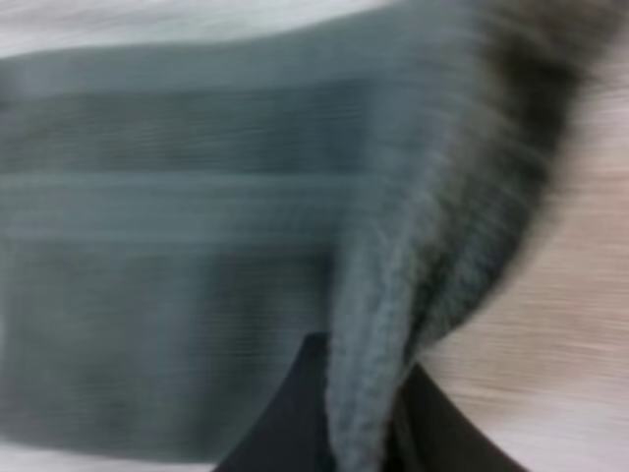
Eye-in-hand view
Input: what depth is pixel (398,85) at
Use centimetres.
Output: That's 15 cm.
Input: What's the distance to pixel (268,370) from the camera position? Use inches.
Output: Roughly 6 in.
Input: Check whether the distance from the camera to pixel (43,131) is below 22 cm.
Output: yep
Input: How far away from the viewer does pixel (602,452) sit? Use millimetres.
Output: Close to 193 mm.
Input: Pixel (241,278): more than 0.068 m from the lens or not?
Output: yep
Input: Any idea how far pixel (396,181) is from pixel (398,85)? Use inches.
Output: The distance is about 1 in.
